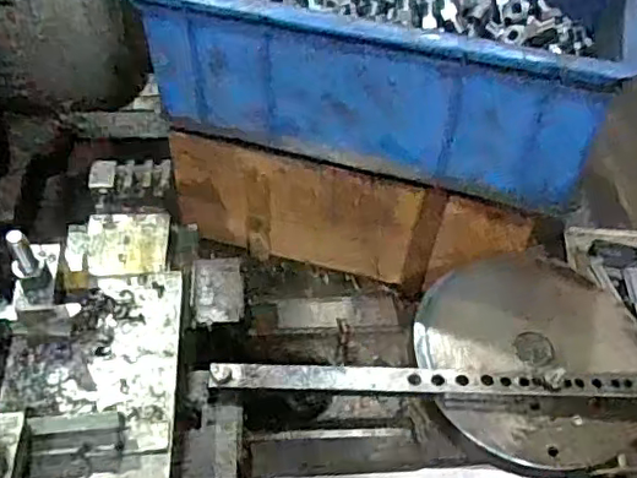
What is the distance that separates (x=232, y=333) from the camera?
1.861 ft

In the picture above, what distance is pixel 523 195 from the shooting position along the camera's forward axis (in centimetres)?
58.8

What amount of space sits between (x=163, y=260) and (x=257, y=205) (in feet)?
0.52

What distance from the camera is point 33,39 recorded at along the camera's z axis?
640mm

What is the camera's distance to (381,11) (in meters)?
0.66

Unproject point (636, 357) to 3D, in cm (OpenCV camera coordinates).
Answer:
(25.2, 9.4, 53.9)

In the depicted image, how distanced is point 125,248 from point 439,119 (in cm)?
27.7

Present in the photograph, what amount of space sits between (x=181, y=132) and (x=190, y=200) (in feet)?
0.27

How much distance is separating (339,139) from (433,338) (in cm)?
19.1

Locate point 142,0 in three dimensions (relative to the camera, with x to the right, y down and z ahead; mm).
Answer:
(-140, -190, 555)

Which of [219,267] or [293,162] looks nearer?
[219,267]

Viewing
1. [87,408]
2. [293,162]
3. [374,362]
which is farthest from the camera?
[293,162]

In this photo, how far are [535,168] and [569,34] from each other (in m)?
0.18

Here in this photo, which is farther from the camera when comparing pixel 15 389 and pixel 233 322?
pixel 233 322

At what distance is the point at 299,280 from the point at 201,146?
0.18 metres

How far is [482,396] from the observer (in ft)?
1.67

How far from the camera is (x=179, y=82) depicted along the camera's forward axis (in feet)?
2.02

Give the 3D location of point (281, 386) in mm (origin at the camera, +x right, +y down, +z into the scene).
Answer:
(-28, 111, 510)

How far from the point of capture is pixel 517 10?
675 mm

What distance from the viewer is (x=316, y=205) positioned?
2.240 ft

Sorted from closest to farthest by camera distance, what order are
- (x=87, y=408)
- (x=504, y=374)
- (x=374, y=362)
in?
(x=87, y=408) < (x=504, y=374) < (x=374, y=362)

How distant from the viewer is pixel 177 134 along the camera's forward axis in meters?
0.67

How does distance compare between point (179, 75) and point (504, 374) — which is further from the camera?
point (179, 75)
